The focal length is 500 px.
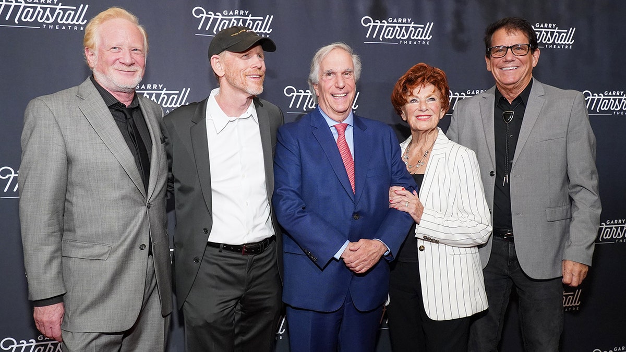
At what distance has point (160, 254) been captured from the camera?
2373mm

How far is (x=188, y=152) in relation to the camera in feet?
8.13

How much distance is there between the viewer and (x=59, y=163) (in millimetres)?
2096

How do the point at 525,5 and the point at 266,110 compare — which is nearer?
the point at 266,110

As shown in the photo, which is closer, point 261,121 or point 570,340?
point 261,121

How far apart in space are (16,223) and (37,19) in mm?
1243

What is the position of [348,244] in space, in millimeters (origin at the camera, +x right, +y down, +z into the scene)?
(170, 324, 2363)

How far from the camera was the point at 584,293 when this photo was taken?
401 centimetres

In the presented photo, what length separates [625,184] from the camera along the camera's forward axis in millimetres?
4059

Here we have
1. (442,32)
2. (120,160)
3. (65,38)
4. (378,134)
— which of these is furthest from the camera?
(442,32)

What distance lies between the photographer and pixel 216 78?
273cm

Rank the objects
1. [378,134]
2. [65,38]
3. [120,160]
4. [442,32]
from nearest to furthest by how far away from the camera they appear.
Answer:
[120,160] < [378,134] < [65,38] < [442,32]

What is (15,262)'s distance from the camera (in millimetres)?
3055

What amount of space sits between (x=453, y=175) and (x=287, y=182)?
83 cm

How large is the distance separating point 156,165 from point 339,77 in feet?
3.29

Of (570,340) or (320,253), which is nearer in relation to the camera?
(320,253)

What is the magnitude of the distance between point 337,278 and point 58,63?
7.04 feet

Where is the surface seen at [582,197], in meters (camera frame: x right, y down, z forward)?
(1.48, 0.12, 2.73)

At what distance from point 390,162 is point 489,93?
34.9 inches

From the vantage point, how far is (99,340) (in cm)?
221

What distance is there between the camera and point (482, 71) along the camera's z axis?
3812mm

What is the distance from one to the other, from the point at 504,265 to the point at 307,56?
185 cm

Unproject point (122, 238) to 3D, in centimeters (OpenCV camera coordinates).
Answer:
(-84, 28, 221)
